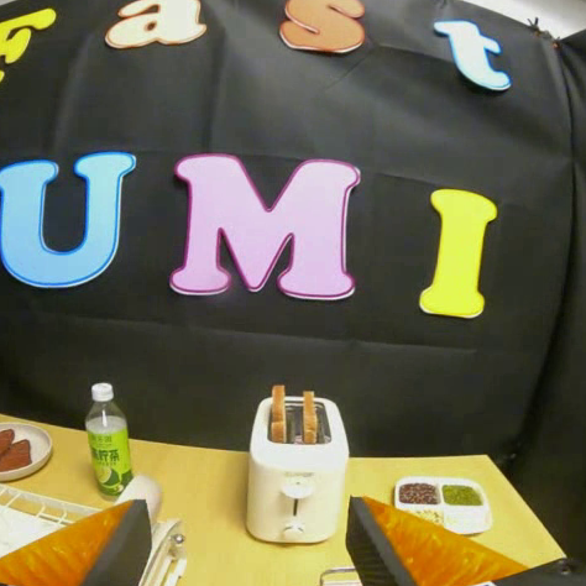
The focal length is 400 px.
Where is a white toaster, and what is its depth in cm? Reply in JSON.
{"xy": [298, 471], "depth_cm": 43.4}
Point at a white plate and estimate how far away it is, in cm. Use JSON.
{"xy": [33, 434], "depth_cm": 68.4}
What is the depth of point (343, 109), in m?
0.66
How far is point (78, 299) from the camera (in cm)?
74.0
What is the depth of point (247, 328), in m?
0.76
